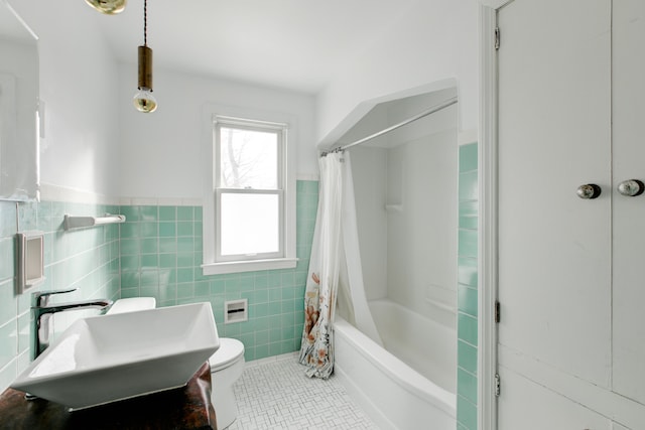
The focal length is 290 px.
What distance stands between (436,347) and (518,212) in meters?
1.77

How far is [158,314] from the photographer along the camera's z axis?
115 centimetres

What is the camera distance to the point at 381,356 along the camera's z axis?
1.89 meters

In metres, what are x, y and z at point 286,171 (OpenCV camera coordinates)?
(-0.33, -0.40, 2.71)

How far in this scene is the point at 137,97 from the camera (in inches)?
45.9

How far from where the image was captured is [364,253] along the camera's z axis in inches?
119

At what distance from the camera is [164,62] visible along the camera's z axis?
7.20 ft

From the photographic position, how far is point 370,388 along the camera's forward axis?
1.94m

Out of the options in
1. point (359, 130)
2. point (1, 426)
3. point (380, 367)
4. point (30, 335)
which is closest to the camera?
point (1, 426)

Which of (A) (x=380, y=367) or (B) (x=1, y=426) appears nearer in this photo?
(B) (x=1, y=426)

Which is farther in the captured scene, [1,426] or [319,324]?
[319,324]

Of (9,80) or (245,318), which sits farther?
(245,318)

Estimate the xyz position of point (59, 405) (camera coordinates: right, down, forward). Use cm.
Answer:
(-69, 50, 76)

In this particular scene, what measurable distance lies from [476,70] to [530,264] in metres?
0.79

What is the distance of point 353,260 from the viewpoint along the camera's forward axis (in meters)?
2.49

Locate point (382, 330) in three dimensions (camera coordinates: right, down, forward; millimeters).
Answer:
(594, 1147, 2883)

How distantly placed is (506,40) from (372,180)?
6.39ft

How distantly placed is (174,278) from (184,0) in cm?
189

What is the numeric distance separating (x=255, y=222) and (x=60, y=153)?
61.5 inches

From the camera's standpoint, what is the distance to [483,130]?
116 centimetres

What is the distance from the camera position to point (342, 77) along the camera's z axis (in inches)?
90.5

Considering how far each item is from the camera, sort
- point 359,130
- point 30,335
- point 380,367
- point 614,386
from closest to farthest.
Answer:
point 614,386, point 30,335, point 380,367, point 359,130

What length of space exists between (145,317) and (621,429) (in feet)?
5.07
